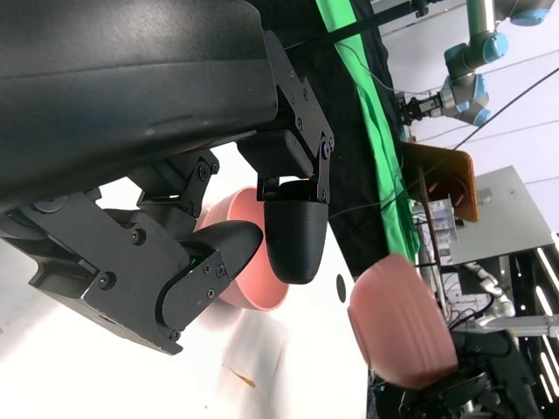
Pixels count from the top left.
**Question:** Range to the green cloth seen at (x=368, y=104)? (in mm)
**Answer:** Approx. 980 mm

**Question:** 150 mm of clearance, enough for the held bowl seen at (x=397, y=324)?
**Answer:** Yes

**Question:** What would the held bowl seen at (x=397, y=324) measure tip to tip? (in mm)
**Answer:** Approx. 103 mm

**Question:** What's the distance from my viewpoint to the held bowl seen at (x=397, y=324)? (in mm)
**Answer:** Approx. 268 mm

